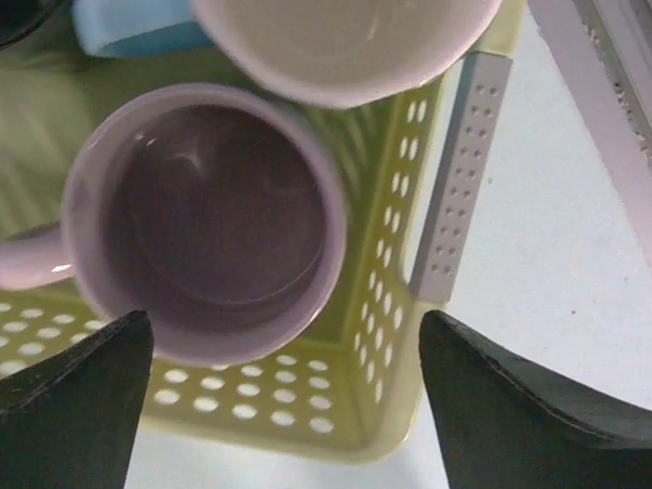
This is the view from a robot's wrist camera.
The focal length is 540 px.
Question: Quick one: lateral offset from the jaws to the white mug at (339, 6)?
Options: left 2.3 cm | right 2.3 cm
Answer: right 2.3 cm

Question: How far left/right must the TCP travel to sit in line with the lilac mug at (207, 218)?
Options: left 3.5 cm | right 3.5 cm
Answer: left 3.5 cm

Question: Along the direction of approach, how far does the lilac mug at (207, 218) lie ahead of the tips?
Options: 81.9 cm | 18.6 cm | 8.8 cm | 39.0 cm
Answer: 8.8 cm

Question: Compute the distance along the gripper's forward axis from the finger tips to the white mug at (339, 6).
Options: 2.8 cm | 14.2 cm | 4.8 cm | 8.2 cm
Answer: 14.2 cm

